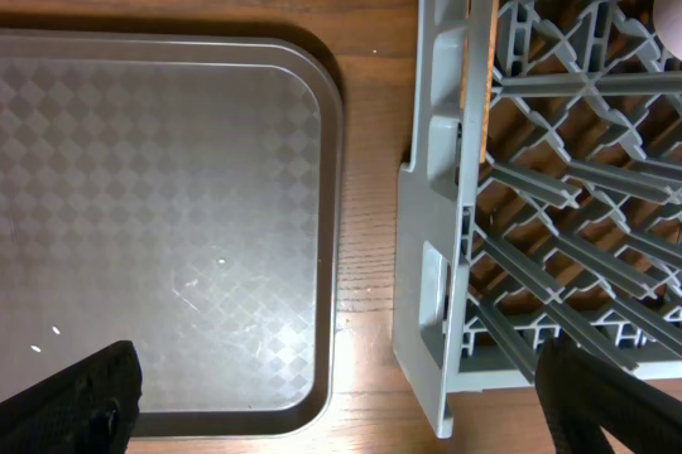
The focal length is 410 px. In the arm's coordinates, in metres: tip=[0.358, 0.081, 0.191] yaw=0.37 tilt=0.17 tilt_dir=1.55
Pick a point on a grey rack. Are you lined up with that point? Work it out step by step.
Grey rack: at (667, 339)
Spot straight below the gripper: (311, 198)
Offset right in the picture ≈ 0.231 m
Offset up in the picture ≈ -0.082 m
Picture right, in the arm's axes = (cos(yaw), sin(yaw)) = (cos(0.37), sin(0.37)) = (0.932, 0.362)
Picture up, in the arm's axes = (-sin(yaw), cos(yaw)) = (-0.362, 0.932)
Move = offset right · picture right + offset up · picture up = 0.231 · (0.932, 0.362) + (-0.082) · (-0.362, 0.932) = (0.245, 0.007) m
New position = tip + move = (0.358, 0.081) + (0.245, 0.007) = (0.603, 0.088) m
Length of the move = √(0.245² + 0.007²) = 0.245 m
Lined up (within 0.02 m)? 0.245 ≥ 0.02, so no
